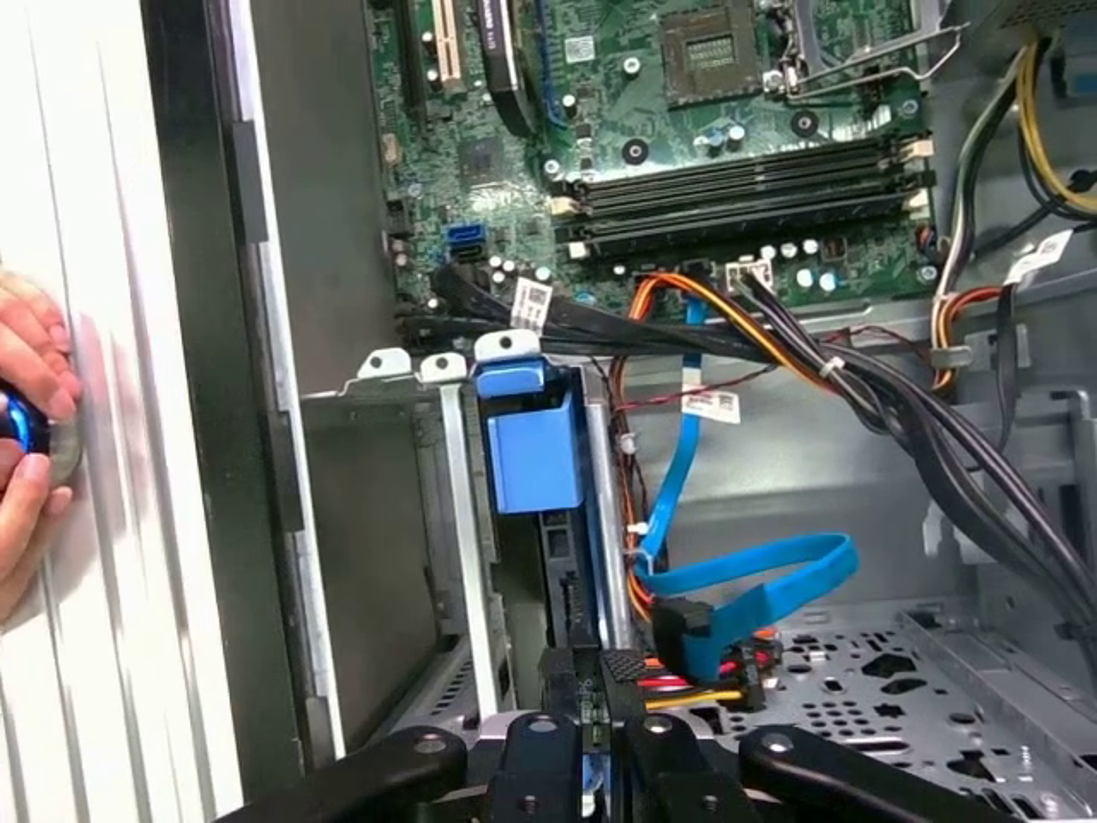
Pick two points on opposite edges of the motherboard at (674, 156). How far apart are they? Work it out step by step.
Real size ≈ 24.1 cm
Edges: (383, 156), (929, 156)
Apparent size = 929 − 383 = 546 px
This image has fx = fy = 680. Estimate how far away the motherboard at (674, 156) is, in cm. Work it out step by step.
Depth = focal length × real size / apparent size = 680 × 24.1 / 546 = 30.0 cm
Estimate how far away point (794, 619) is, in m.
0.33
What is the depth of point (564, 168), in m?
0.32
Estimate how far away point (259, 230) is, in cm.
17.7
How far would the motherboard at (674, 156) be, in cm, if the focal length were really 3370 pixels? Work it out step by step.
Depth = focal length × real size / apparent size = 3370 × 24.1 / 546 = 148.7 cm
